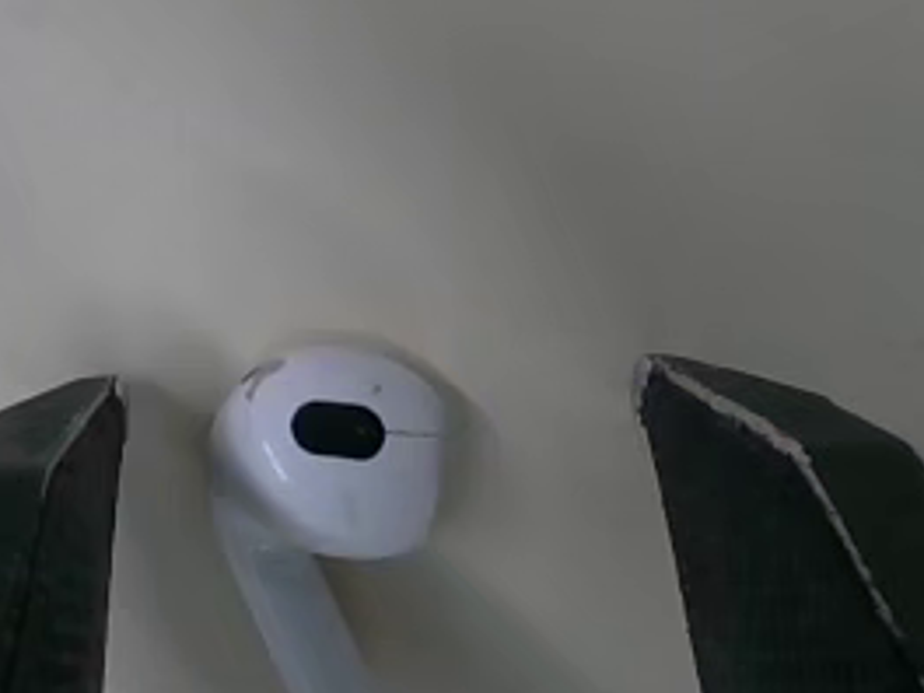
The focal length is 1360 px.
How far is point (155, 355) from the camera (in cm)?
10.3
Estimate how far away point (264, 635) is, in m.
0.104
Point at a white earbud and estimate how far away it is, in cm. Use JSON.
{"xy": [327, 432], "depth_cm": 10.0}
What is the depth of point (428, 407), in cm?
10.1
